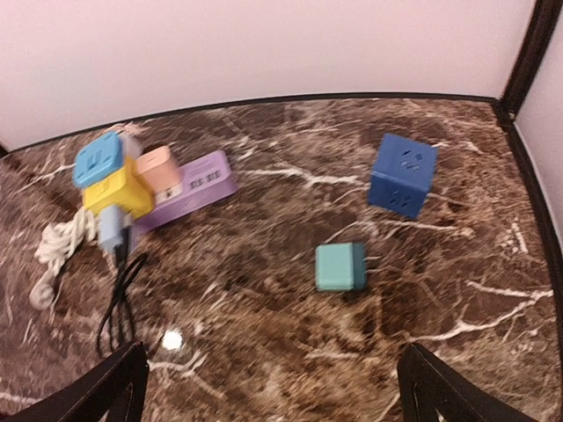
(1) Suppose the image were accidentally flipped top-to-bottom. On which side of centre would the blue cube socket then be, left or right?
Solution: right
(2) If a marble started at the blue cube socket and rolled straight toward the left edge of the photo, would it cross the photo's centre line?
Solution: yes
